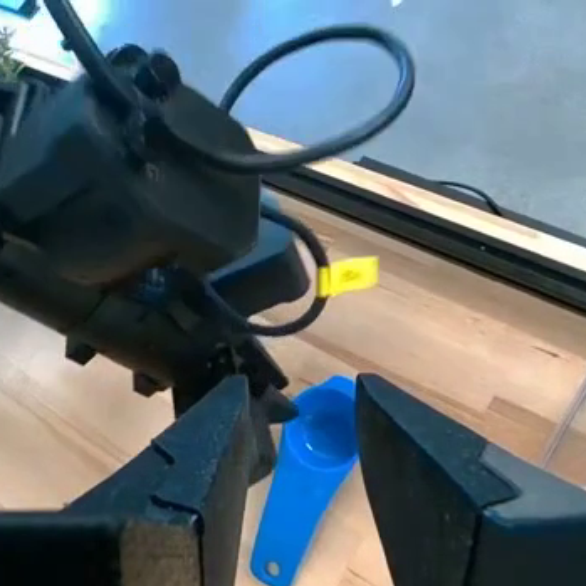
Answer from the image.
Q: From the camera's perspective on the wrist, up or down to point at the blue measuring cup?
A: Go down.
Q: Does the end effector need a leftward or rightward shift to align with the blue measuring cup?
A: For the blue measuring cup, it's right.
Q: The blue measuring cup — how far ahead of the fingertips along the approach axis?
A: Still 0.194 m.
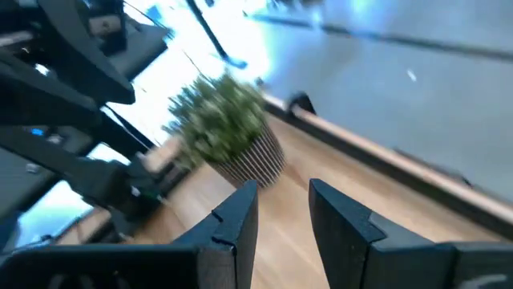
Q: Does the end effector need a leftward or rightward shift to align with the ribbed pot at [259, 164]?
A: For the ribbed pot, it's left.
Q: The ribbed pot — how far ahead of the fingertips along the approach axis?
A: Still 0.317 m.
